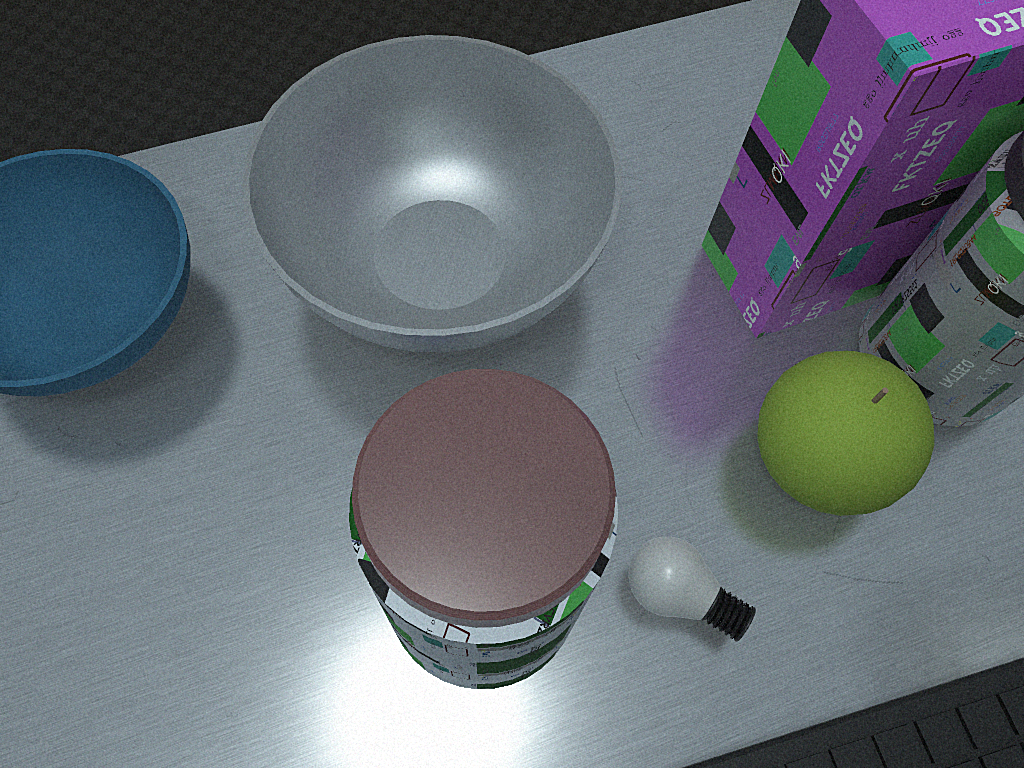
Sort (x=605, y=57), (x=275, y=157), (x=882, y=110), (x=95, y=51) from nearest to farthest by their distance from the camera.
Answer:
1. (x=882, y=110)
2. (x=275, y=157)
3. (x=605, y=57)
4. (x=95, y=51)

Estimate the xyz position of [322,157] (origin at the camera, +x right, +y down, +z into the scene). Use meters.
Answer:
(-0.097, -0.116, 0.433)

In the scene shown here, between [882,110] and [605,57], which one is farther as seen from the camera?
[605,57]

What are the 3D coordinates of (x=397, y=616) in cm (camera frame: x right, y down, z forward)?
(-3.4, 6.9, 25.1)

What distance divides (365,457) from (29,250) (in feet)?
0.942

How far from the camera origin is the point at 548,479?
243mm

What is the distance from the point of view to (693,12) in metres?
1.753

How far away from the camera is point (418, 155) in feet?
1.502

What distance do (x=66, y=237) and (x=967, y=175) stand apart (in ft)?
1.401

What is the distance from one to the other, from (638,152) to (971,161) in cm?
18.5

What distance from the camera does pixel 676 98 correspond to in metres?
0.503

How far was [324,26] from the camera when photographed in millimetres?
1699

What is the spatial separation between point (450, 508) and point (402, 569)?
2.1cm

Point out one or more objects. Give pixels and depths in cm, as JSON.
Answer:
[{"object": "bulb", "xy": [685, 587], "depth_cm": 34.5}, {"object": "jar", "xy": [483, 522], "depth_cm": 23.7}]

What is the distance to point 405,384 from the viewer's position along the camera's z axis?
415 millimetres

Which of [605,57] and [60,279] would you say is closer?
[60,279]

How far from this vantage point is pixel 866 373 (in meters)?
0.352

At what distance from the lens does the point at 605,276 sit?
446 mm
